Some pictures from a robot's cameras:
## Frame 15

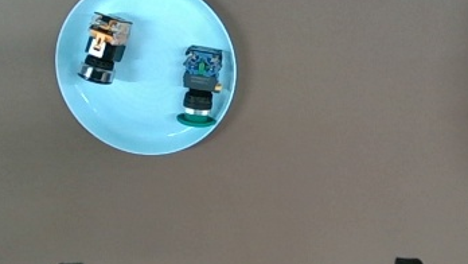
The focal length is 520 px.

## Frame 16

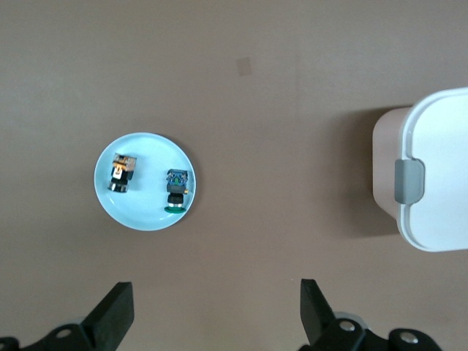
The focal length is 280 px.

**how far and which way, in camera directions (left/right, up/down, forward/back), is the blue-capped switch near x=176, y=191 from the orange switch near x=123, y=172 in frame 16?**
right: 0.089 m, down: 0.034 m, forward: 0.018 m

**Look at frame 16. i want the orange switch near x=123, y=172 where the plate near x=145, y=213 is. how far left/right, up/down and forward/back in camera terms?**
right: 0.024 m, down: 0.076 m, forward: 0.050 m

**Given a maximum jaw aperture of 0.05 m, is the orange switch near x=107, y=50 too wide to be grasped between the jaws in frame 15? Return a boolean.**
false

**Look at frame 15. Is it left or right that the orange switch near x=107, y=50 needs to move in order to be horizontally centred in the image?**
right

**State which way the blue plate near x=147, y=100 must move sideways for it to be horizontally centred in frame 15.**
right

